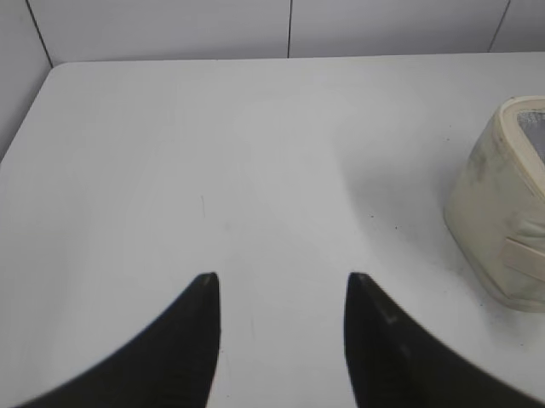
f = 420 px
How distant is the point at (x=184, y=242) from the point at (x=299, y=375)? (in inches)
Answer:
6.9 inches.
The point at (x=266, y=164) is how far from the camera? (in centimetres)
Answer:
52.5 centimetres.
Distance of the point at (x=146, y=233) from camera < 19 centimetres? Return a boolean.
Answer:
False
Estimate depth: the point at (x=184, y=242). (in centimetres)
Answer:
44.0 centimetres.
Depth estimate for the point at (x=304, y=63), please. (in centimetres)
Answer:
69.8 centimetres.
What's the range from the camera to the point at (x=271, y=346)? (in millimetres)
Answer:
365 millimetres.
